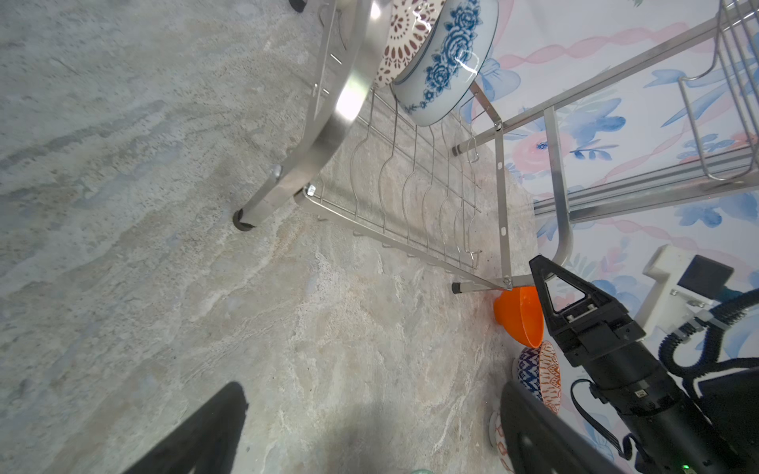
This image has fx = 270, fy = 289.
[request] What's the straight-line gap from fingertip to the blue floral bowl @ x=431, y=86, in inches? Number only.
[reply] 8.9
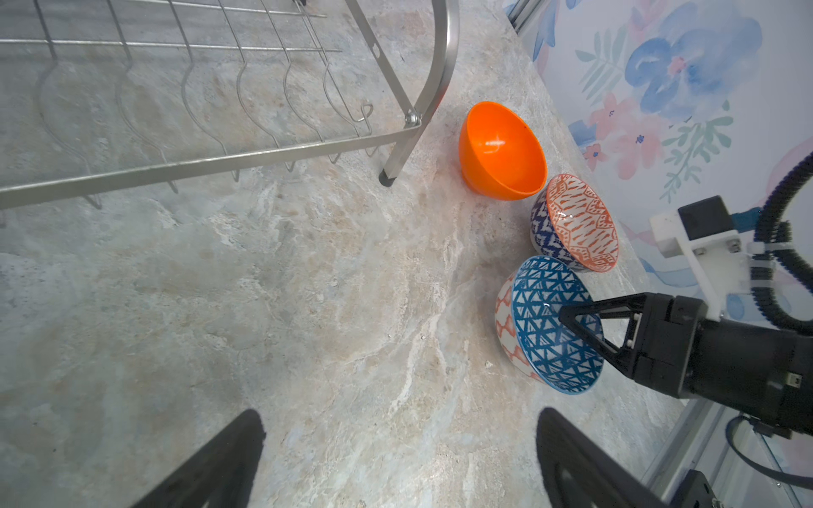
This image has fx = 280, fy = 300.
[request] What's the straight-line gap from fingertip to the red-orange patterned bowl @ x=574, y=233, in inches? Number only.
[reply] 14.8
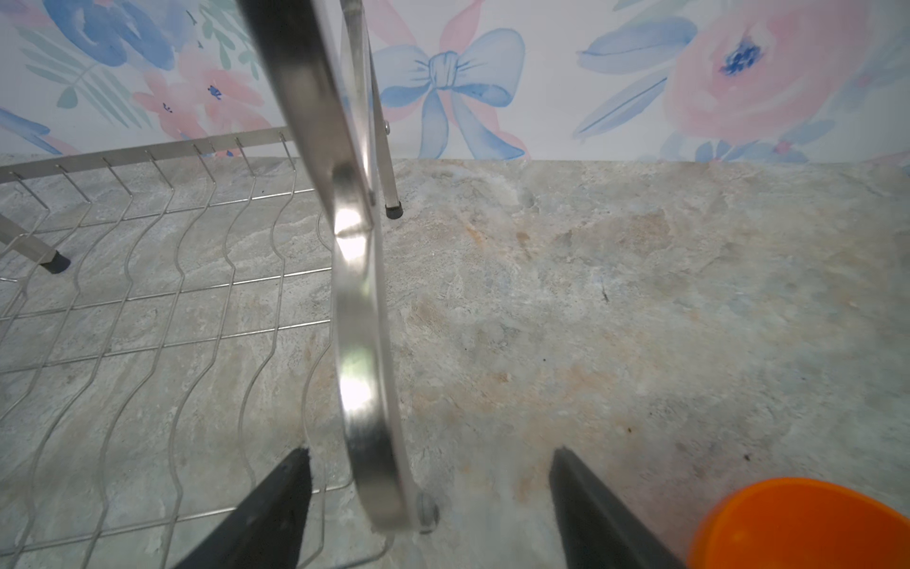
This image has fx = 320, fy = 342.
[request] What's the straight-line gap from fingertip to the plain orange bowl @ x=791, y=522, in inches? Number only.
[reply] 6.6
